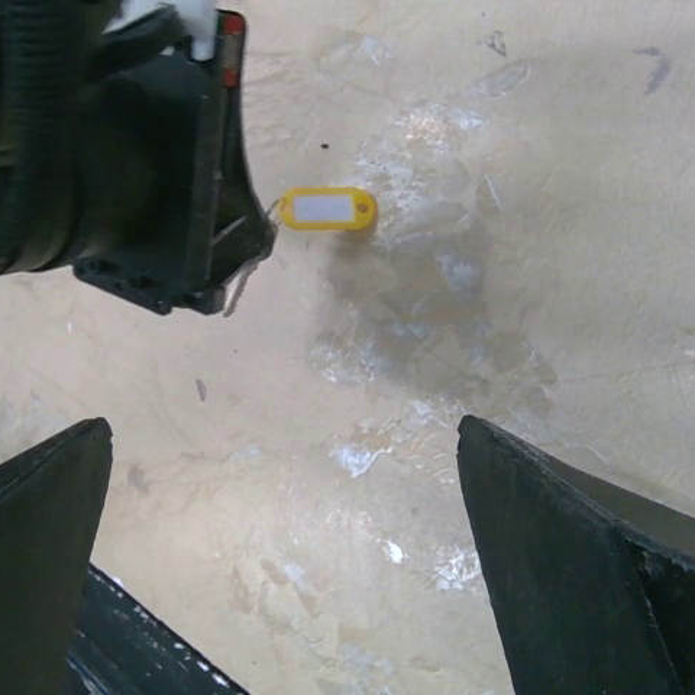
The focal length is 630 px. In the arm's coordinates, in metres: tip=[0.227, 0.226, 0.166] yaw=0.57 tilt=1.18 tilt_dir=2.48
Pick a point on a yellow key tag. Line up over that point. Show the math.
Yellow key tag: pixel (317, 209)
Going straight down, the gripper lands at: (505, 487)
Gap right in the picture ≈ -0.073 m
Gap up in the picture ≈ 0.138 m
Picture right, in the arm's axes = (cos(yaw), sin(yaw)) = (cos(0.57), sin(0.57)) = (0.842, 0.540)
Picture up, in the arm's axes = (-sin(yaw), cos(yaw)) = (-0.540, 0.842)
Move = gap right × picture right + gap up × picture up = -0.073 × (0.842, 0.540) + 0.138 × (-0.540, 0.842) = (-0.136, 0.077) m
Goal = tip + move = (0.227, 0.226) + (-0.136, 0.077) = (0.091, 0.303) m
Length of the move = √((-0.136)² + 0.077²) = 0.156 m
Lined up before moving (within 0.02 m)? 0.156 ≥ 0.02, so no
